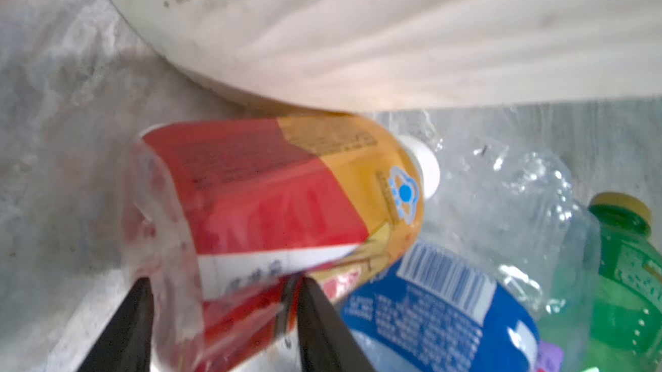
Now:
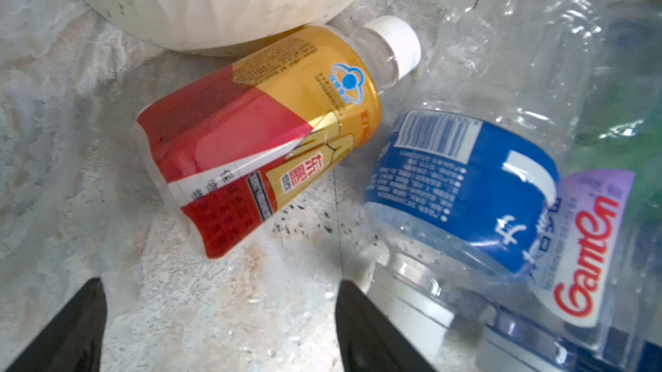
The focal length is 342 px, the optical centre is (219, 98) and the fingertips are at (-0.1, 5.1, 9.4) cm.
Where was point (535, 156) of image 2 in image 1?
[533, 331]
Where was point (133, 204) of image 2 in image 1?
[60, 269]
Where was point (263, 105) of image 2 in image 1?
[326, 186]
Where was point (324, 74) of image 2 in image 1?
[384, 174]
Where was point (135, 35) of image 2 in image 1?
[140, 31]
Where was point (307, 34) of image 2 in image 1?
[362, 123]
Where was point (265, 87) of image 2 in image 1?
[329, 163]
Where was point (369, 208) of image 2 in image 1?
[362, 344]
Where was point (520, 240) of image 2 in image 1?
out of view
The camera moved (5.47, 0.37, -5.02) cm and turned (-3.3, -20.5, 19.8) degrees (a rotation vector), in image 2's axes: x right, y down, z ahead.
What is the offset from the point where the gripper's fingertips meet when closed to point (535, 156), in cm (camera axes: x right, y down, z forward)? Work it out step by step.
Match in image 1: (533, 331)
Lens distortion: small
With the camera's turn undone = (533, 331) rotated by (3.3, 20.5, -19.8) degrees = (991, 227)
Disparity in x = 991 - 535 = 456 px
Pixels from centre = 991 - 219 = 772 px
Depth = (focal length × move right - pixels from centre × move ahead) / disparity = (342 × 5.47 - 772 × (-5.02)) / 456 = (1870.74 - (-3875.44)) / 456 = 5746.18 / 456 = 12.6 cm
Right of the camera = (x - centre x) × depth / focal length = (535 - 219) × 12.6 / 342 = 11.6 cm
Down from the camera = (y - centre y) × depth / focal length = (156 - 98) × 12.6 / 342 = 2.1 cm
Offset = (right, down, depth) - fingertips = (11.6, 2.1, 12.6) - (-0.1, 5.1, 9.4) = (11.7, -3.0, 3.2) cm
Between the fingers? no
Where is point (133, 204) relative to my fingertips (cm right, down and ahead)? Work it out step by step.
Match in image 1: (60, 269)
Lens distortion: small
With the camera's turn undone = (60, 269) rotated by (3.3, 20.5, -19.8) degrees = (249, 255)
Disparity in x = 249 - 133 = 116 px
Pixels from centre = 249 - 219 = 30 px
Depth = (focal length × move right - pixels from centre × move ahead) / disparity = (342 × 5.47 - 30 × (-5.02)) / 116 = (1870.74 - (-150.6)) / 116 = 2021.34 / 116 = 17.4 cm
Right of the camera ≈ -4.4 cm
Down from the camera ≈ 5.0 cm
Offset = (right, down, depth) - fingertips = (-4.4, 5.0, 17.4) - (-0.1, 5.1, 9.4) = (-4.3, -0.1, 8.0) cm
Between the fingers? no
